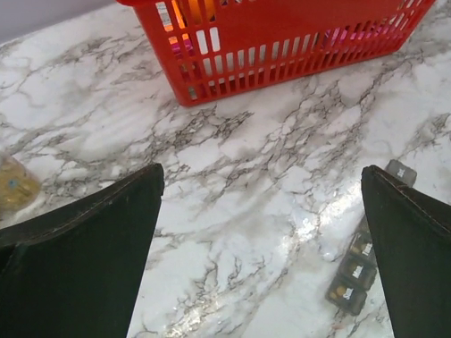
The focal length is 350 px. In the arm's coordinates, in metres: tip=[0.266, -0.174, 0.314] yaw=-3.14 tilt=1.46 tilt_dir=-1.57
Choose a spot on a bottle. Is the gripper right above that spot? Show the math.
Bottle: pixel (12, 186)
Where the gripper would land: (251, 289)
Error right in the picture ~ -0.276 m
Error up in the picture ~ 0.095 m
Picture right, in the arm's axes = (cos(yaw), sin(yaw)) = (cos(-3.14), sin(-3.14)) = (-1.000, -0.002)
Picture up, in the arm's axes = (-sin(yaw), cos(yaw)) = (0.002, -1.000)
Move = error right * picture right + error up * picture up = -0.276 * (-1.000, -0.002) + 0.095 * (0.002, -1.000) = (0.276, -0.094) m
Goal = tip + move = (0.266, -0.174) + (0.276, -0.094) = (0.542, -0.268) m
Distance to move = sqrt(0.276**2 + (-0.094)**2) = 0.292 m
Lined up (within 0.02 m)? 0.292 >= 0.02, so no
